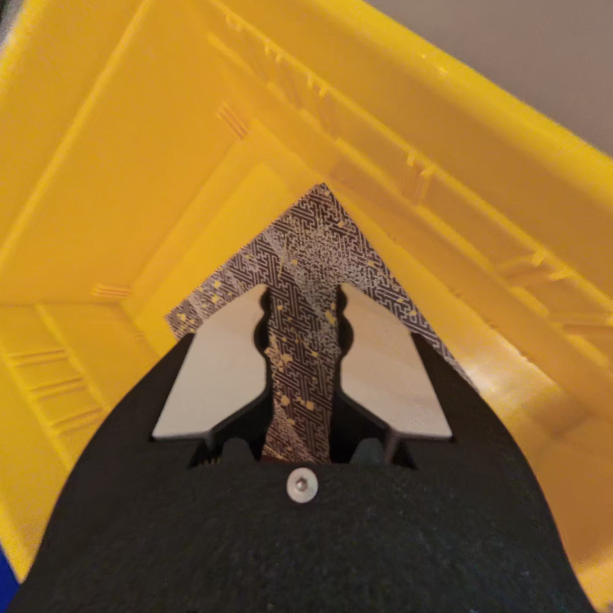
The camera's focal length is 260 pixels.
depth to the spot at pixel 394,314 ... 15 centimeters
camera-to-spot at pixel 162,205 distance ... 18 centimeters
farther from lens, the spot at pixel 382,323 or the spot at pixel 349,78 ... The spot at pixel 382,323
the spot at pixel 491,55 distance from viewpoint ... 14 centimeters
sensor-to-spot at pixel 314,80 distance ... 9 centimeters
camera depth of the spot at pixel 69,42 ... 11 centimeters
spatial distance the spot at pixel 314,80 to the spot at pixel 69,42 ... 11 centimeters
